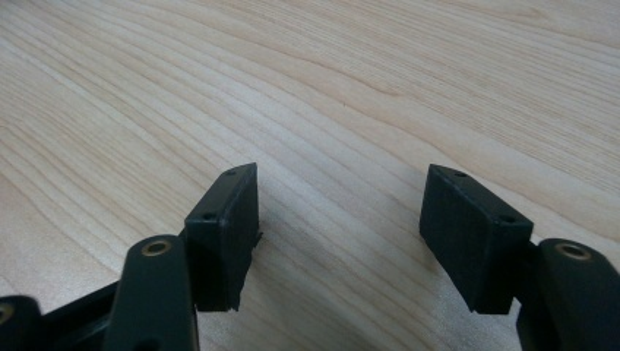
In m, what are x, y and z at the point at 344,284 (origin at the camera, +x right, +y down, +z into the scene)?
(0.011, 0.034, 0.099)

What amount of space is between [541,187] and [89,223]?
0.528 ft

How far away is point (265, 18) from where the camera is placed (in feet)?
0.54

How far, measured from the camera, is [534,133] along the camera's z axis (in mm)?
127

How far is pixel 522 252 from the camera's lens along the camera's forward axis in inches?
2.56

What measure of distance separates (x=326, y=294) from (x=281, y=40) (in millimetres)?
120

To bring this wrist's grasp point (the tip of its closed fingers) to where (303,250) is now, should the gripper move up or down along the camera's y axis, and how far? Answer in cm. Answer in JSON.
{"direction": "down", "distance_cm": 1.8}

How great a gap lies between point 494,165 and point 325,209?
0.220 feet

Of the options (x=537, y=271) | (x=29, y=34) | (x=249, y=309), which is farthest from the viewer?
(x=29, y=34)

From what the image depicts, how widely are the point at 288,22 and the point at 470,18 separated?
95mm

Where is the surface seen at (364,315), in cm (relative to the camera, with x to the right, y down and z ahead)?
(1.6, 4.2, 9.4)

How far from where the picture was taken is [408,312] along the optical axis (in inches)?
3.72

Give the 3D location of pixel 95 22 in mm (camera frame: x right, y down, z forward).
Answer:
(-111, -79, 164)

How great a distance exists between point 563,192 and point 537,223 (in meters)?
0.02

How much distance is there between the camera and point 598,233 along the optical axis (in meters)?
0.11

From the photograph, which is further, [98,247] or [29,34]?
[29,34]

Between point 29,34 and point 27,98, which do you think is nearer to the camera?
point 27,98

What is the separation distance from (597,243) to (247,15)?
17.7 centimetres

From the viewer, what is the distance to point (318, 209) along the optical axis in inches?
4.38

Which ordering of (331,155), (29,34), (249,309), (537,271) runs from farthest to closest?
1. (29,34)
2. (331,155)
3. (249,309)
4. (537,271)

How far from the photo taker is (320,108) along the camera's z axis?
13.4 centimetres

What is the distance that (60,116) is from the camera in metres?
0.13

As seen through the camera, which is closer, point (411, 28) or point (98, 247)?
point (98, 247)

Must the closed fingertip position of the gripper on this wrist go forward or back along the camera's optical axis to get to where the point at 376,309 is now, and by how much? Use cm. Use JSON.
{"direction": "back", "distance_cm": 1.7}

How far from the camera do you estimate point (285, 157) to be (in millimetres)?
122

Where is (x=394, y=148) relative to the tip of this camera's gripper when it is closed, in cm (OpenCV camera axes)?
(2.4, -1.7, 1.1)

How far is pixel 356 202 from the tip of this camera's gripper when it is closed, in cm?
0.8
